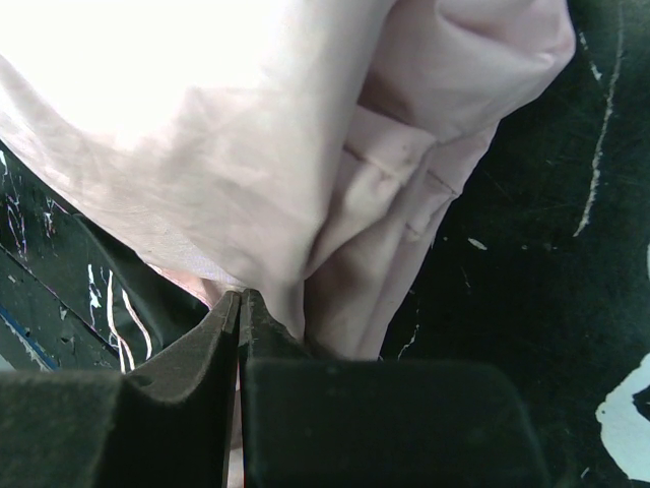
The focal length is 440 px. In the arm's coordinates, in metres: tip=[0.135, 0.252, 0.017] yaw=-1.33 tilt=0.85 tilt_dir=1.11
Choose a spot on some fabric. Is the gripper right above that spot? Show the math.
Fabric: pixel (346, 127)
Going straight down, the gripper lands at: (254, 292)
Gap right in the image ≈ 0.044 m
Gap up in the image ≈ 0.060 m
Image right, in the arm's axes = (cos(yaw), sin(yaw)) = (cos(-1.33), sin(-1.33)) = (0.238, -0.971)
Image up, in the arm's axes = (-sin(yaw), cos(yaw)) = (0.971, 0.238)
Move = gap right × image right + gap up × image up = 0.044 × (0.238, -0.971) + 0.060 × (0.971, 0.238) = (0.069, -0.028) m
New position = tip + move = (0.135, 0.252) + (0.069, -0.028) = (0.204, 0.224) m
Length of the move = √(0.069² + (-0.028)²) = 0.074 m
Lined up (within 0.02 m)? 0.074 ≥ 0.02, so no
